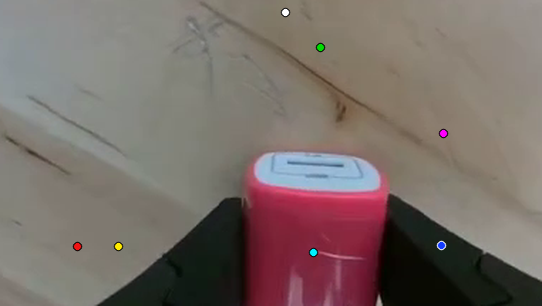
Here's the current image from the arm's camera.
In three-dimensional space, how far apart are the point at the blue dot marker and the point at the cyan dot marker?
Approx. 2.5 centimeters.
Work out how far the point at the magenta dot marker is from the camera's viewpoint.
Approx. 11.5 centimeters.
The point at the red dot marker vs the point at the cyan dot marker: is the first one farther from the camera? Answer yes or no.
Yes.
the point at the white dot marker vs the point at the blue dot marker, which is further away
The point at the white dot marker.
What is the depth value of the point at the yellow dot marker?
Approx. 12.9 centimeters.
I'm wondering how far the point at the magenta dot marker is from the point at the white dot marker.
Approx. 4.9 centimeters.
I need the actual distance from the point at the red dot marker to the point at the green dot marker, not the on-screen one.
Approx. 8.5 centimeters.
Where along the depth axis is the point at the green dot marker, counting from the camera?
Approx. 11.1 centimeters.
